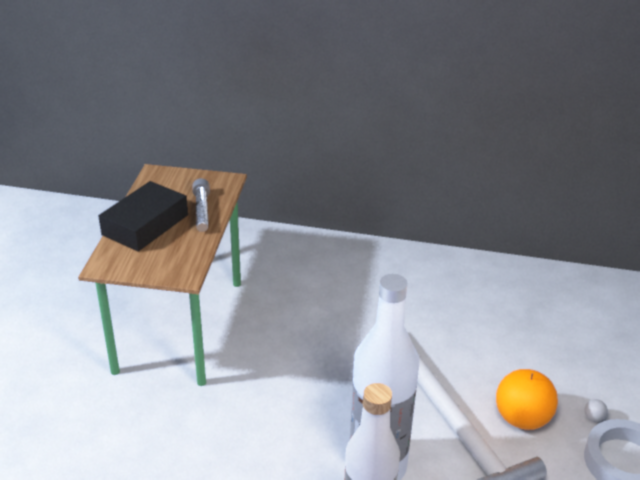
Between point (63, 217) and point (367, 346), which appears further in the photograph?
point (63, 217)

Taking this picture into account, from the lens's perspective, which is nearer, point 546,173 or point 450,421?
point 450,421

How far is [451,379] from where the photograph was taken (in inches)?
49.64

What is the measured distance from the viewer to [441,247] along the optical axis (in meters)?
1.513

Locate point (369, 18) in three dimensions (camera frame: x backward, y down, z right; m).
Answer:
(-1.306, -0.328, 0.073)

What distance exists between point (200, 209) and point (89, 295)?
0.977ft

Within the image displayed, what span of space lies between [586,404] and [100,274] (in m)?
0.671

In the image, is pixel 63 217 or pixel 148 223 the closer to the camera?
pixel 148 223

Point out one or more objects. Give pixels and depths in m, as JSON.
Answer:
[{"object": "ball", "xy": [596, 410], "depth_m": 1.183}, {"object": "bottle", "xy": [373, 439], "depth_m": 0.941}]

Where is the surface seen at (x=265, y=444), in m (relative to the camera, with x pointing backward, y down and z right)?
(-1.159, 0.269, -0.072)

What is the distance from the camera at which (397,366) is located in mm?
993

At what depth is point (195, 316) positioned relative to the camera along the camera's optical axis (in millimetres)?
1163

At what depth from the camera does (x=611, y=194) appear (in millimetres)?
1396

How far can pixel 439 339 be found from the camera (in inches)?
52.26

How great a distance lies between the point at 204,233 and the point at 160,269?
9.3cm

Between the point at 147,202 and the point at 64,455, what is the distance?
0.348 m

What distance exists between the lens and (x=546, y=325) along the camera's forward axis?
1.357 metres

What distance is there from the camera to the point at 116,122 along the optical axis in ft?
4.944
